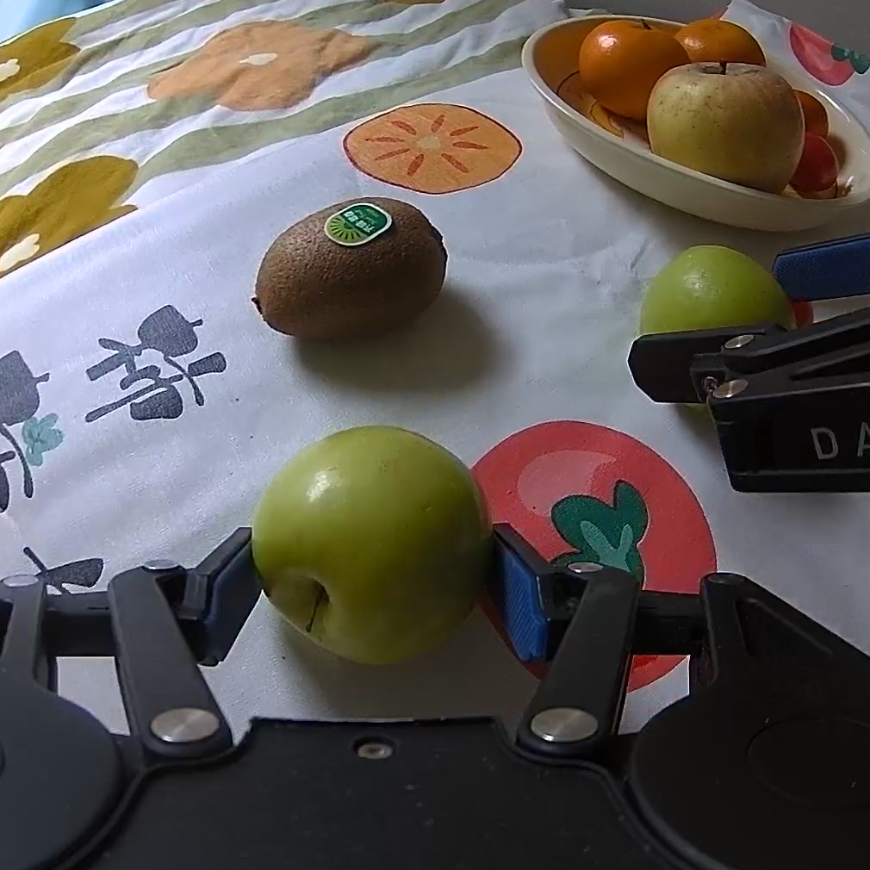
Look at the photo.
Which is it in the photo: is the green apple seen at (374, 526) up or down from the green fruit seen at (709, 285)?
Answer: down
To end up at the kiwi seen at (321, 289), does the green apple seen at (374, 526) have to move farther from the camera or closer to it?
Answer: farther
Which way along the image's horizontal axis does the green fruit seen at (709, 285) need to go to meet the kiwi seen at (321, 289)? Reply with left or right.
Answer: left
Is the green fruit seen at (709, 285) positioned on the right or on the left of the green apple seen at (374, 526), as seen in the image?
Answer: right
